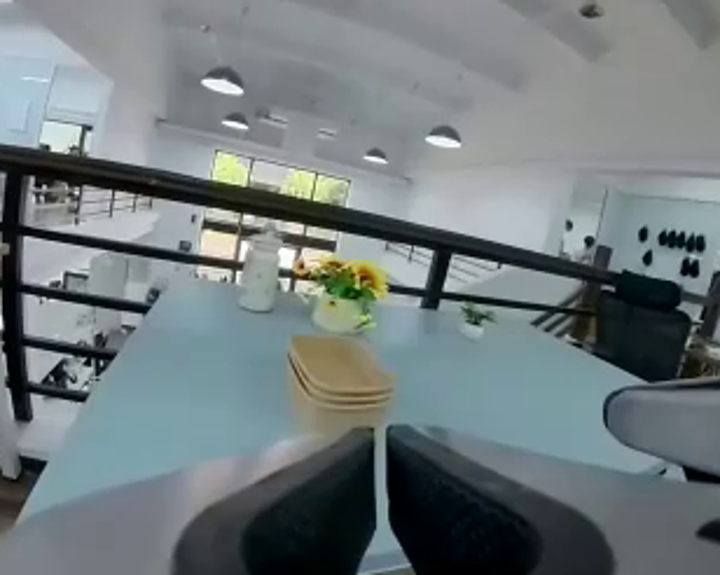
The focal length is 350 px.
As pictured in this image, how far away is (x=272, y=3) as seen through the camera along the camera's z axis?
3546mm

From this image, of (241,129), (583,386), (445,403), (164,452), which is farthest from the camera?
(241,129)

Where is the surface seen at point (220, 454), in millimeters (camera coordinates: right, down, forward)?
(-141, 171, 337)

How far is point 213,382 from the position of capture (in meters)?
0.464

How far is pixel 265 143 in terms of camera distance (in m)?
6.312

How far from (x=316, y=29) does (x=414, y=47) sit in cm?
133.3

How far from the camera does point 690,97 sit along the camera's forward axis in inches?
102.80

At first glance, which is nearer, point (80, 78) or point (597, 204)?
point (80, 78)

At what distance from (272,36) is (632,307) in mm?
5138

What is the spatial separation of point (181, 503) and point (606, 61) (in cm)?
534.2

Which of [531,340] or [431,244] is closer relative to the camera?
[531,340]

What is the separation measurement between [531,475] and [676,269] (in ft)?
18.982

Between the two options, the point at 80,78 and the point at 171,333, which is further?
the point at 80,78

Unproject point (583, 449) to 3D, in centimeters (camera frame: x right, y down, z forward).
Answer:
(33.2, 25.1, 46.0)

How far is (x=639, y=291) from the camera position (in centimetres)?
151.1

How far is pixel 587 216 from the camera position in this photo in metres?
4.807

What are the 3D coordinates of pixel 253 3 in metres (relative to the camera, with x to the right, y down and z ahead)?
(-1.357, -3.493, 3.553)

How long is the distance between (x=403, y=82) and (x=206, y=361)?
555.6cm

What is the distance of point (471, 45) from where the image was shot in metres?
3.850

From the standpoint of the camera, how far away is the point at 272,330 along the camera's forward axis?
2.279ft

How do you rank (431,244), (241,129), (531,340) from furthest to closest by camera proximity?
(241,129) > (431,244) > (531,340)

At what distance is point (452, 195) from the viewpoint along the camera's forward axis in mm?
5995

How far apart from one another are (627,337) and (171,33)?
20.509 ft
